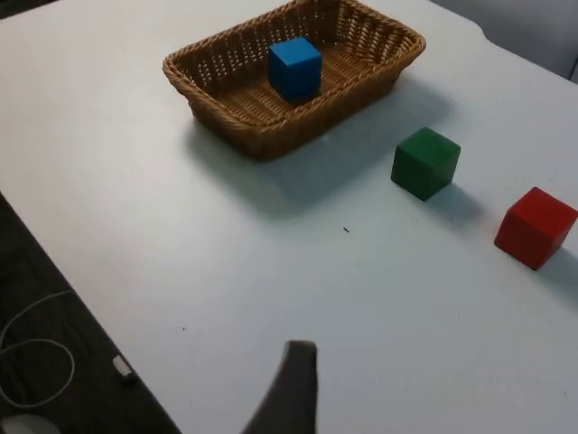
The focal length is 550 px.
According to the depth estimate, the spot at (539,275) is 539 millimetres from the camera.
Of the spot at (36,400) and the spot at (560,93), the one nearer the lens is the spot at (560,93).
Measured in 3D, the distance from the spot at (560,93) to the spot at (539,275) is 324 millimetres.
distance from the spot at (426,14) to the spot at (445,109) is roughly 249 millimetres
